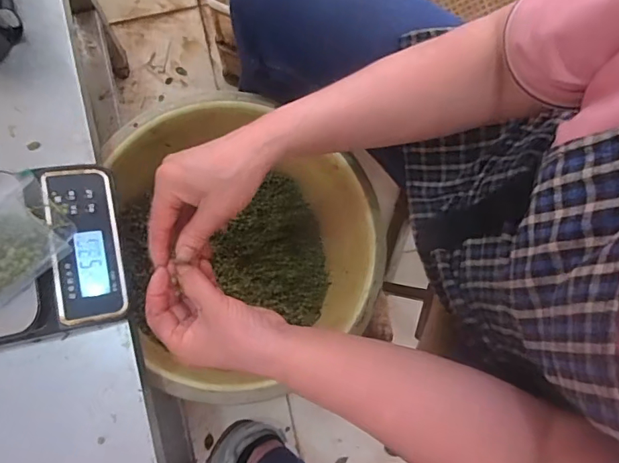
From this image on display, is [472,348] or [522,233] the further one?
[472,348]

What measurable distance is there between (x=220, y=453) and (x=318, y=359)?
1.125 feet

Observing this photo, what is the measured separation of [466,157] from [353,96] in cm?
17.4

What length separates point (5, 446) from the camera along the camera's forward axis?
1.358 ft

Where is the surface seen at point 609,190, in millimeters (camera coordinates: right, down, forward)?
(151, -20, 253)

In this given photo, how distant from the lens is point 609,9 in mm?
260

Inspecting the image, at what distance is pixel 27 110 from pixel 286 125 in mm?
293

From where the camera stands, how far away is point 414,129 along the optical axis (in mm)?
405

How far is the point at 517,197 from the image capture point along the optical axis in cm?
39.5

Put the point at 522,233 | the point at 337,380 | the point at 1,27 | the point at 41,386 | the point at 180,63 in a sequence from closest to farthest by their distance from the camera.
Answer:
the point at 522,233
the point at 337,380
the point at 41,386
the point at 1,27
the point at 180,63

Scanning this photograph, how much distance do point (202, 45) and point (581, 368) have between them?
3.099 ft

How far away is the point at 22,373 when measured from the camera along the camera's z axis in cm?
42.2

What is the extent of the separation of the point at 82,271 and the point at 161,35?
0.736 meters

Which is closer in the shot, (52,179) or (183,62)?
(52,179)

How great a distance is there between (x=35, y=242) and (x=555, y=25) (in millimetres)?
405

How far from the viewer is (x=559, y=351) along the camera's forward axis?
26.9 cm

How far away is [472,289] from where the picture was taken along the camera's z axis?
0.434 metres

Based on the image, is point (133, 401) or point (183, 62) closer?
point (133, 401)

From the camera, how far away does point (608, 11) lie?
0.855 ft

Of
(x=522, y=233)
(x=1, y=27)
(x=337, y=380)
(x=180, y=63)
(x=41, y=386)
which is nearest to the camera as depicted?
(x=522, y=233)

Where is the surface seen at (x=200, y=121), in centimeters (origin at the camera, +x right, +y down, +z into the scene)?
(-14.3, -14.2, 60.5)

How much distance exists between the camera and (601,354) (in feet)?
0.736

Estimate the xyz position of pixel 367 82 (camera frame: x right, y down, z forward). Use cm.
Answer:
(4.3, -11.5, 37.4)
